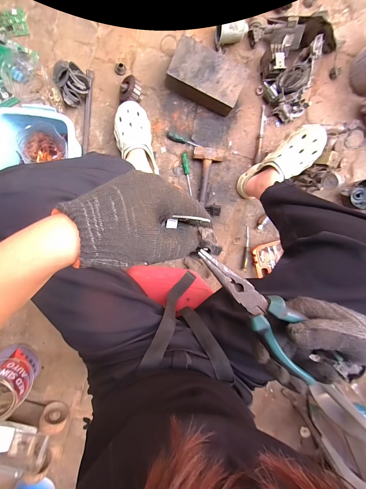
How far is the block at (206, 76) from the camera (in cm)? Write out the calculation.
Endpoints: (171, 59), (240, 93)
Physical size ≈ 23.5 cm
Size in pixels = √((240 − 171)² + (93 − 59)²) = 77 px
Focal length ≈ 220 px
Distance from the camera = focal length × physical size / size in pixels = 220 × 23.5 / 77 = 67.1 cm
